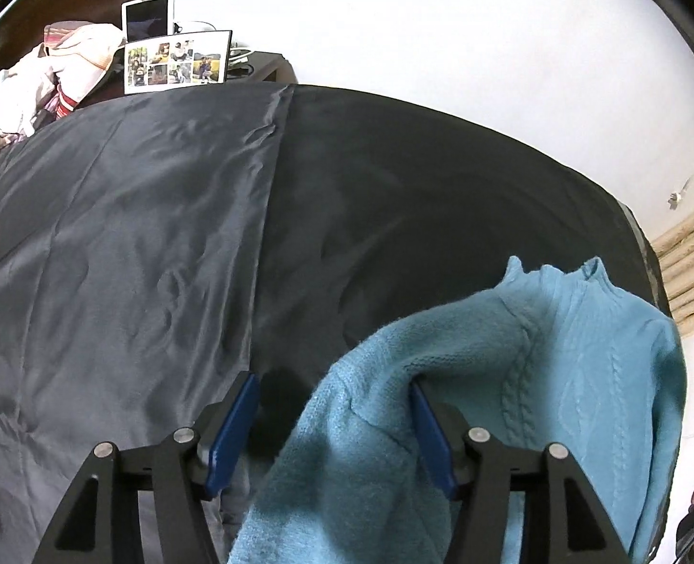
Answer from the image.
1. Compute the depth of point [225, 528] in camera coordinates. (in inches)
3.1 in, roughly.
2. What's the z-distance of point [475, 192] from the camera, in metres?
It's about 0.201 m away.
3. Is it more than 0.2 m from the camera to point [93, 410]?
no
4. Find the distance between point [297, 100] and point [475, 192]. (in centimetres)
Looks like 16.4 cm.
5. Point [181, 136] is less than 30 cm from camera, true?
yes
